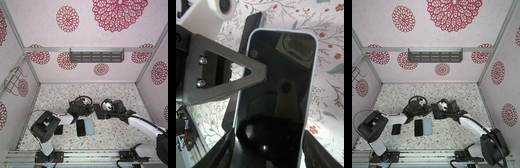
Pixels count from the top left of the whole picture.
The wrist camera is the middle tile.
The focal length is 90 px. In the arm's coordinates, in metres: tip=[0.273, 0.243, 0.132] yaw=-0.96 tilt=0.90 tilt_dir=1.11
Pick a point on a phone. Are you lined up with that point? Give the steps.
Phone: at (280, 87)
Where the gripper would land if lowered vertically: (267, 135)
Gap right in the picture ≈ 0.018 m
Gap up in the picture ≈ 0.043 m
Picture right, in the arm's axes = (cos(yaw), sin(yaw)) = (cos(-0.96), sin(-0.96)) = (0.574, -0.819)
Picture up, in the arm's axes = (-sin(yaw), cos(yaw)) = (0.819, 0.574)
Move = gap right · picture right + gap up · picture up = 0.018 · (0.574, -0.819) + 0.043 · (0.819, 0.574) = (0.046, 0.010) m
Target = tip + move = (0.273, 0.243) + (0.046, 0.010) = (0.319, 0.253) m
Distance to move = √(0.046² + 0.010²) = 0.047 m
Lined up (within 0.02 m)? 0.047 ≥ 0.02, so no
